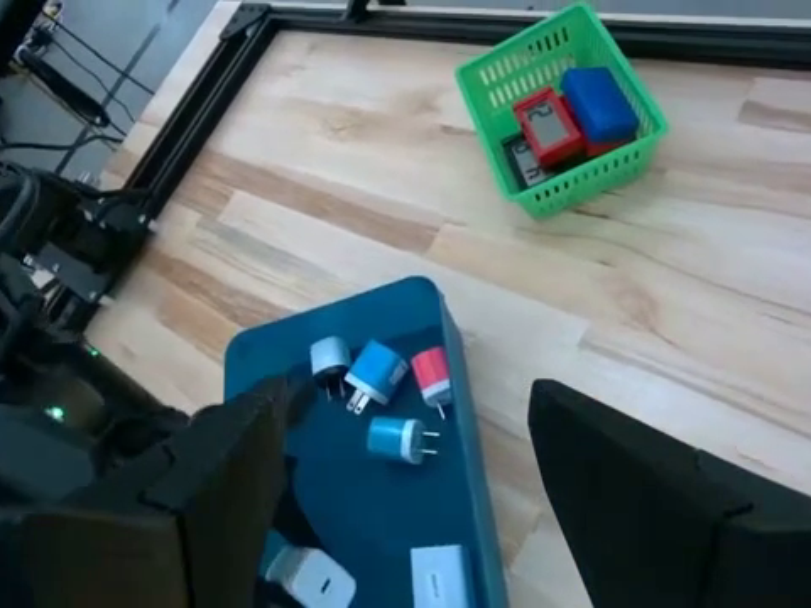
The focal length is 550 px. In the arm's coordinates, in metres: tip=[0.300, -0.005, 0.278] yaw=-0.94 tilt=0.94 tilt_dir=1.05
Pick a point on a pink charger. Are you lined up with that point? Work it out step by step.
Pink charger: at (431, 362)
Going straight down, the gripper lands at: (605, 526)
Offset right in the image ≈ -0.093 m
Offset up in the image ≈ 0.112 m
Image right, in the arm's axes = (cos(yaw), sin(yaw)) = (cos(-0.94), sin(-0.94)) = (0.590, -0.808)
Image up, in the arm's axes = (-sin(yaw), cos(yaw)) = (0.808, 0.590)
Move = offset right × image right + offset up × image up = -0.093 × (0.590, -0.808) + 0.112 × (0.808, 0.590) = (0.036, 0.141) m
New position = tip + move = (0.300, -0.005) + (0.036, 0.141) = (0.336, 0.136) m
Distance to move = √(0.036² + 0.141²) = 0.146 m
Lined up (within 0.02 m)? 0.146 ≥ 0.02, so no
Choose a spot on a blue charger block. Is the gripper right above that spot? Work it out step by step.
Blue charger block: at (607, 119)
Going straight down, the gripper lands at: (605, 526)
Offset right in the image ≈ 0.059 m
Offset up in the image ≈ 0.265 m
Image right, in the arm's axes = (cos(yaw), sin(yaw)) = (cos(-0.94), sin(-0.94)) = (0.590, -0.808)
Image up, in the arm's axes = (-sin(yaw), cos(yaw)) = (0.808, 0.590)
Move = offset right × image right + offset up × image up = 0.059 × (0.590, -0.808) + 0.265 × (0.808, 0.590) = (0.249, 0.109) m
New position = tip + move = (0.300, -0.005) + (0.249, 0.109) = (0.549, 0.104) m
Distance to move = √(0.249² + 0.109²) = 0.272 m
Lined up (within 0.02 m)? 0.272 ≥ 0.02, so no
